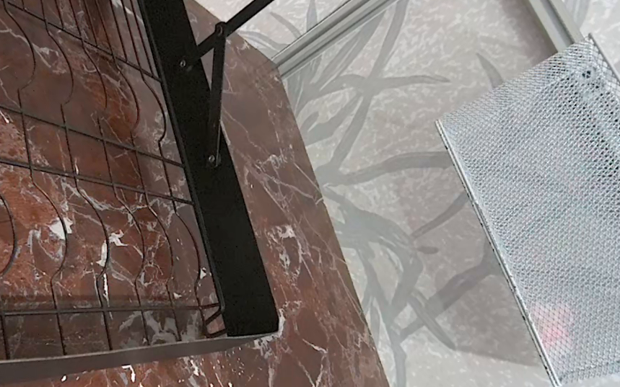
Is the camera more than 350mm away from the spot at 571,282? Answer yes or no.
Yes.
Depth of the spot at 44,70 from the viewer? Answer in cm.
The spot at 44,70 sits 35.7cm from the camera.
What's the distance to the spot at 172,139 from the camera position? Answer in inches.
Looking through the camera, the spot at 172,139 is about 19.3in away.
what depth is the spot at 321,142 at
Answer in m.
From the lens, the spot at 321,142 is about 0.940m away.
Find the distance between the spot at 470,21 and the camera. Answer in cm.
The spot at 470,21 appears at a camera distance of 87.3cm.
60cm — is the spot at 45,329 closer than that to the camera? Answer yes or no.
Yes.
